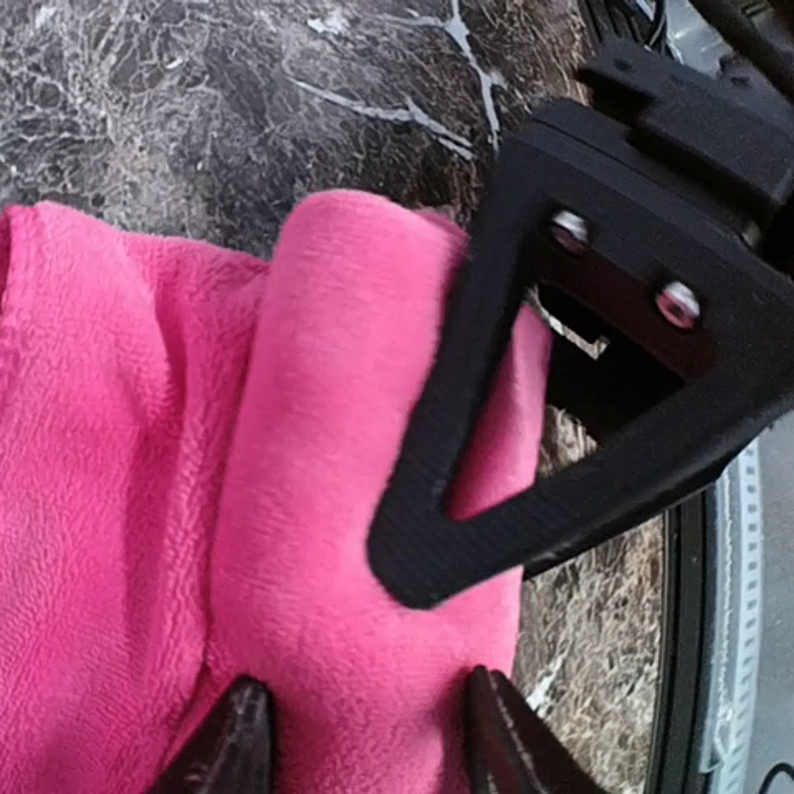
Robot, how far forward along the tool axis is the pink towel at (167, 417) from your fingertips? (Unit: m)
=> 0.023 metres
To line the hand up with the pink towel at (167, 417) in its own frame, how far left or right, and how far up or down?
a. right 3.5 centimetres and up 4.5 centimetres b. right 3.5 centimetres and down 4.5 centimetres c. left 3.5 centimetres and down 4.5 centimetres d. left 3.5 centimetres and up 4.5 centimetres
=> d
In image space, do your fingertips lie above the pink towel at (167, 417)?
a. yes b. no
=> b
